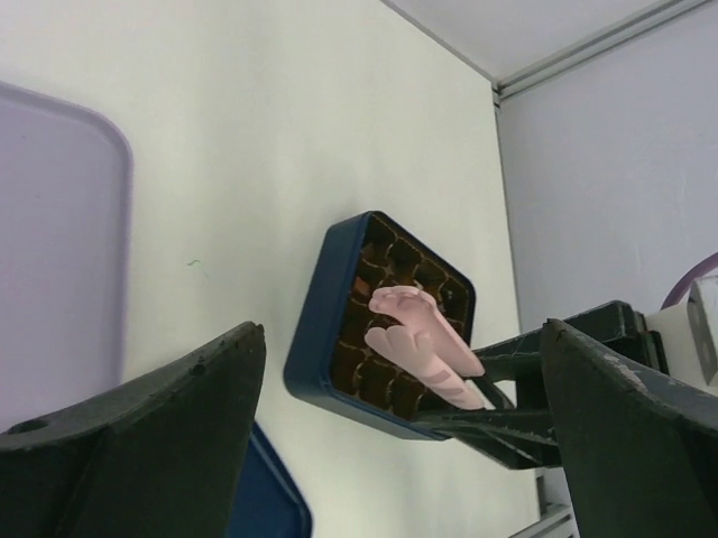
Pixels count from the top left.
How far do I need to slide sideways to line up with the tray seen at (371, 257)?
Options: right: 3.2 cm | left: 3.2 cm
left: 3.2 cm
What lateral offset separates the blue lid seen at (269, 507) from the gripper's fingertips?
Options: left: 10.8 cm | right: 10.8 cm
left: 10.8 cm
How far must the jaws travel forward to reach the level of the tray seen at (371, 257)?
Options: 4.9 cm | 2.2 cm | 10.8 cm | 23.6 cm
23.6 cm
how far forward must the claw go to be level with the blue lid seen at (269, 507)
Answer in cm.
1.9 cm
